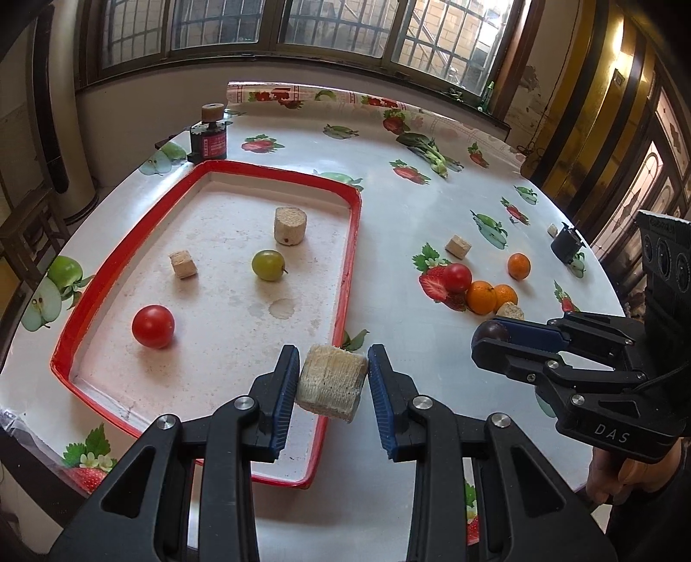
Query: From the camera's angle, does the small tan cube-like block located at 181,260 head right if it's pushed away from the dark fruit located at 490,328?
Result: no
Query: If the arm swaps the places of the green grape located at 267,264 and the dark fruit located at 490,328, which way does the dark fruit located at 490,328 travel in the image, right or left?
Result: left
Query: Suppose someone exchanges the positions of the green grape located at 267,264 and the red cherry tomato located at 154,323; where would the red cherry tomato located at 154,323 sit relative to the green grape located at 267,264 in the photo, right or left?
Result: right
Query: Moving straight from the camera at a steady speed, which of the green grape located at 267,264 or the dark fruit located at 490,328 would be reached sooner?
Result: the dark fruit
